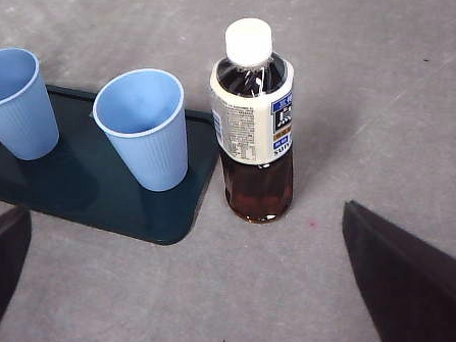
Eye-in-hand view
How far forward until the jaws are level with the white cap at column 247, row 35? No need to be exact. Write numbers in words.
nineteen centimetres
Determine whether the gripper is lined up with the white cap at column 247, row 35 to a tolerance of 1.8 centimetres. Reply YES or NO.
NO
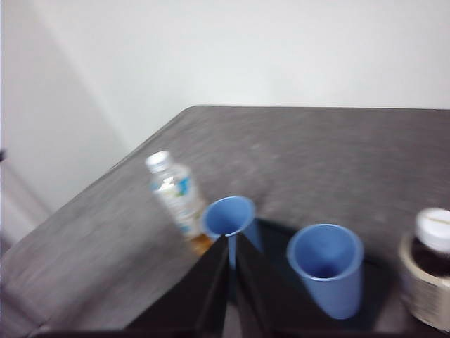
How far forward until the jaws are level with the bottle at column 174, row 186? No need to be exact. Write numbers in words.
thirty-four centimetres
